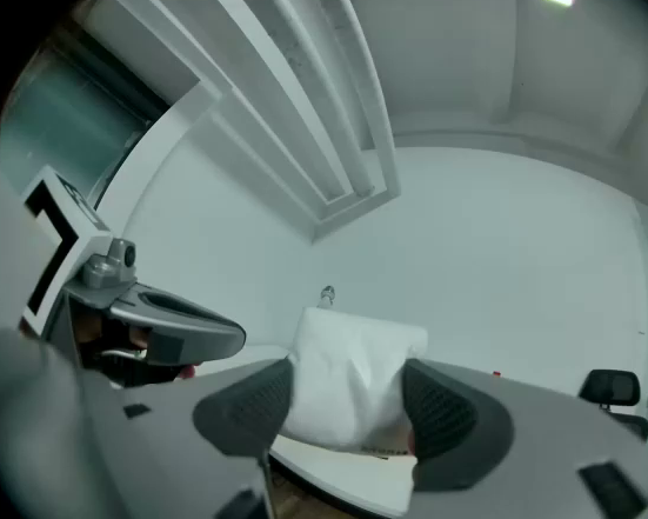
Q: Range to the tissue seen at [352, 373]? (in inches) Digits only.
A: 3
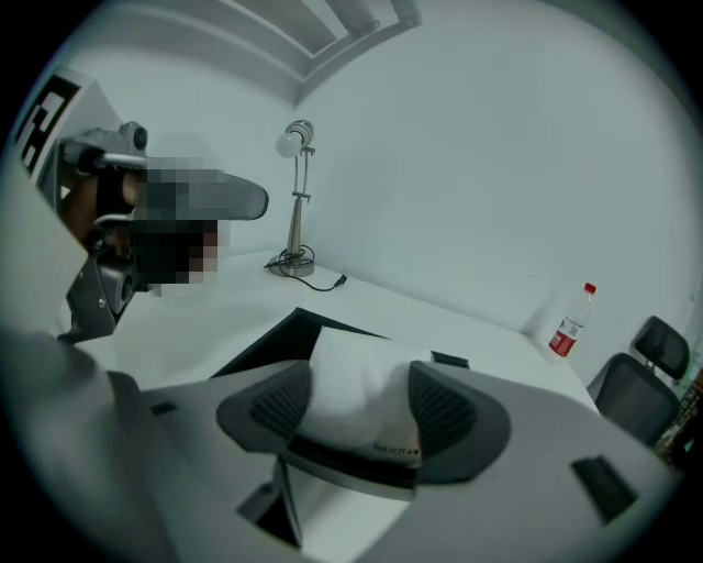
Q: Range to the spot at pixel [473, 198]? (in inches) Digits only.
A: 15
